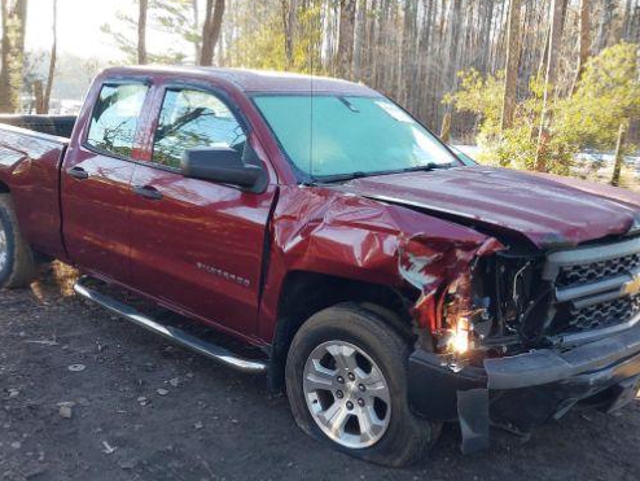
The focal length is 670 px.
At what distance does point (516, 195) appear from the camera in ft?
11.4

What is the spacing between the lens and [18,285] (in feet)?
19.1

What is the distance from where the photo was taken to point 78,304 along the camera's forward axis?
5.73 meters

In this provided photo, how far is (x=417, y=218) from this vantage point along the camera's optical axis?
3087 millimetres

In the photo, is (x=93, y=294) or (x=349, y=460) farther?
(x=93, y=294)

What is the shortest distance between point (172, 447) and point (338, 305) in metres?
1.19

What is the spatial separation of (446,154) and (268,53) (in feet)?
33.2

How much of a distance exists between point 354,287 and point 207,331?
2012 mm

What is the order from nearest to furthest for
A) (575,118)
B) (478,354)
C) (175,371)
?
(478,354) < (175,371) < (575,118)

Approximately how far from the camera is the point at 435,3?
35032mm

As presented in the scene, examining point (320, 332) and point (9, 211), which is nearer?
point (320, 332)

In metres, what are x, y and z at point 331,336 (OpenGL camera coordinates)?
(0.06, -0.49, -3.43)

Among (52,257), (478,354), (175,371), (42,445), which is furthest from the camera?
(52,257)

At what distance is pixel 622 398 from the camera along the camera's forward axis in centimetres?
339

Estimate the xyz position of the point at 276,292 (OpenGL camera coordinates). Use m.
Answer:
(-0.24, -0.28, -3.63)

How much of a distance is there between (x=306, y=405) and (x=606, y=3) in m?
35.2

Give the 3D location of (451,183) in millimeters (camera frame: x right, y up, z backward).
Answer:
(726, 314, -3711)

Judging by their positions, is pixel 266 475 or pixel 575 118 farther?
pixel 575 118

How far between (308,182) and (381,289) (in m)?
0.72

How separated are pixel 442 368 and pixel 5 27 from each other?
55.1 ft

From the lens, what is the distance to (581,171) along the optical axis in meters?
10.7

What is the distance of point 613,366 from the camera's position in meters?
3.21

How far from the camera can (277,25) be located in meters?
14.5
